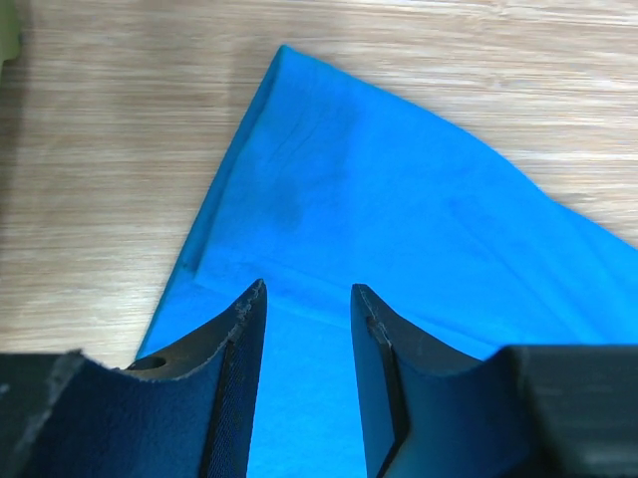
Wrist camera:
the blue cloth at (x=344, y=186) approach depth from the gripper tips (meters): 0.06
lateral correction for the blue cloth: right
